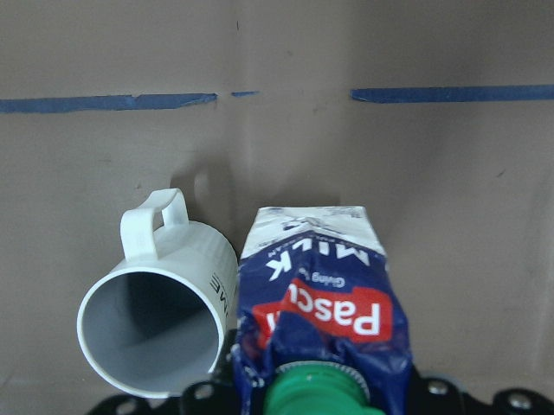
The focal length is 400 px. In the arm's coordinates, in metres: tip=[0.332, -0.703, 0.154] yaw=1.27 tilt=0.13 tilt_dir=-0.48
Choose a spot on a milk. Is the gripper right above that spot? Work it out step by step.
Milk: at (321, 310)
Spot straight below the gripper: (299, 239)
Error right in the picture: about 0.003 m
Error up in the picture: about 0.027 m, ignoring height (the point only appears below the landing spot because of the viewpoint)
Picture right, in the arm's axes = (cos(yaw), sin(yaw)) = (cos(1.27), sin(1.27)) = (0.296, 0.955)
Picture up, in the arm's axes = (-sin(yaw), cos(yaw)) = (-0.955, 0.296)
Move = error right * picture right + error up * picture up = 0.003 * (0.296, 0.955) + 0.027 * (-0.955, 0.296) = (-0.025, 0.011) m
Goal = tip + move = (0.332, -0.703) + (-0.025, 0.011) = (0.307, -0.692) m
Length of the move = sqrt((-0.025)^2 + 0.011^2) = 0.027 m
Lined up (within 0.02 m)? 0.027 >= 0.02, so no
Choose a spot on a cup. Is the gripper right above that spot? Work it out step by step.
Cup: at (157, 324)
Spot straight below the gripper: (299, 239)
Error right in the picture: about -0.104 m
Error up in the picture: about -0.052 m
Picture right, in the arm's axes = (cos(yaw), sin(yaw)) = (cos(1.27), sin(1.27)) = (0.296, 0.955)
Picture up, in the arm's axes = (-sin(yaw), cos(yaw)) = (-0.955, 0.296)
Move = error right * picture right + error up * picture up = -0.104 * (0.296, 0.955) + (-0.052) * (-0.955, 0.296) = (0.019, -0.115) m
Goal = tip + move = (0.332, -0.703) + (0.019, -0.115) = (0.351, -0.818) m
Length of the move = sqrt(0.019^2 + (-0.115)^2) = 0.117 m
Lined up (within 0.02 m)? 0.117 >= 0.02, so no
